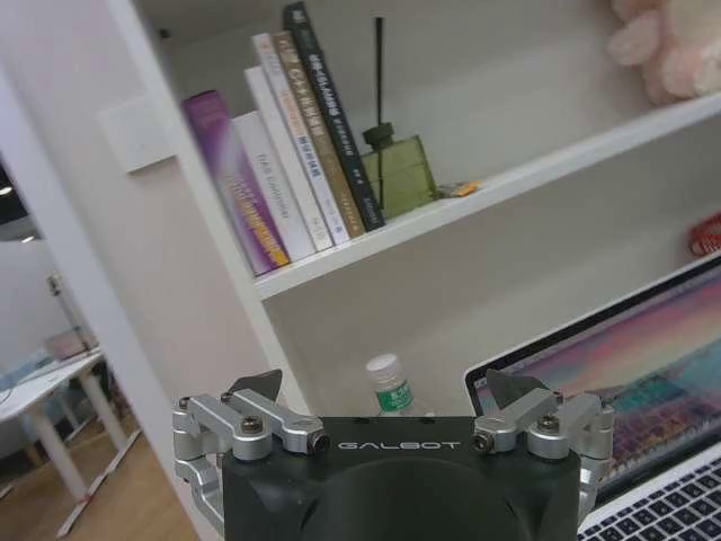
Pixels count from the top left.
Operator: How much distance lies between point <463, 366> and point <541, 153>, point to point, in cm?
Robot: Roughly 38.3 cm
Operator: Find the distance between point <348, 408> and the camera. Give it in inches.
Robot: Roughly 28.6 in
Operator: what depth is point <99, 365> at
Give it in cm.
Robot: Roughly 376.8 cm
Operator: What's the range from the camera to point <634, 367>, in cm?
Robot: Roughly 42.6 cm
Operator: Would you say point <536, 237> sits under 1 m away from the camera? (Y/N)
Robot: Y
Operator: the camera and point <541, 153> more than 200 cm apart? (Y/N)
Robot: N
